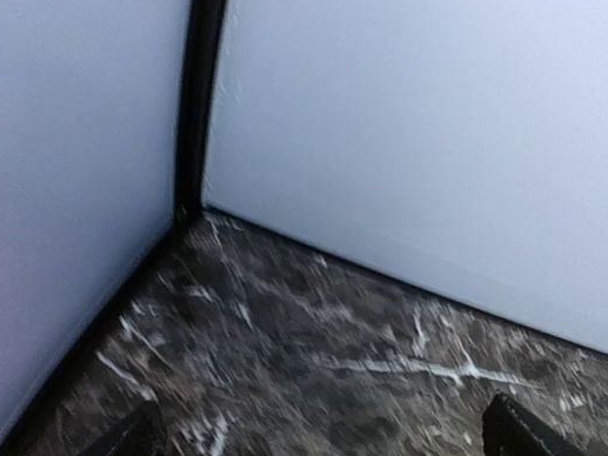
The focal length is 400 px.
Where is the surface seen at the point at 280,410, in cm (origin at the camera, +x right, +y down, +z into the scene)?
(-2.1, 15.7, 32.3)

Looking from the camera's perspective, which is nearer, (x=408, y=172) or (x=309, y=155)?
(x=408, y=172)

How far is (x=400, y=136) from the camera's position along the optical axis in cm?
40.3

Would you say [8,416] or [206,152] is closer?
[8,416]

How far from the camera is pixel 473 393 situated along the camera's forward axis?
37.0 cm

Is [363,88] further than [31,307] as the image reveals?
Yes

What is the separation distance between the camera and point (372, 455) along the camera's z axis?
30.7 centimetres

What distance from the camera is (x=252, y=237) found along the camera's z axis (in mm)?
467

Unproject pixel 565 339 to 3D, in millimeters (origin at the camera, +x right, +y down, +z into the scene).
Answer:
(348, 153, 450)

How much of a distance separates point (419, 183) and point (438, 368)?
199 millimetres

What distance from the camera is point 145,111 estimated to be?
1.175 ft

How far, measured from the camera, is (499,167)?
0.387m

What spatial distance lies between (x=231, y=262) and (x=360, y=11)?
290 millimetres

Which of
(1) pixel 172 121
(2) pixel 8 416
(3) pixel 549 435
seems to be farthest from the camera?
(1) pixel 172 121

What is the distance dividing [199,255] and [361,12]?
30.0 cm

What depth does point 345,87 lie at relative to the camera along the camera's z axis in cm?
39.0

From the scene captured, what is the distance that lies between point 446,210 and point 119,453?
42.1 cm

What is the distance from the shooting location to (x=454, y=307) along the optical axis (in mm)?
454

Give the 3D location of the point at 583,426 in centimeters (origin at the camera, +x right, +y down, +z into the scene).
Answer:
(32.2, 23.5, 35.2)

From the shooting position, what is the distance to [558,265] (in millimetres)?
431

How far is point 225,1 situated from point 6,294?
335 mm

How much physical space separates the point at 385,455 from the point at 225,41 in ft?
1.424

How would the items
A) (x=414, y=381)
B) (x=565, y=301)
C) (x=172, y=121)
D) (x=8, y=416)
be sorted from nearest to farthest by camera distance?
(x=8, y=416)
(x=414, y=381)
(x=172, y=121)
(x=565, y=301)
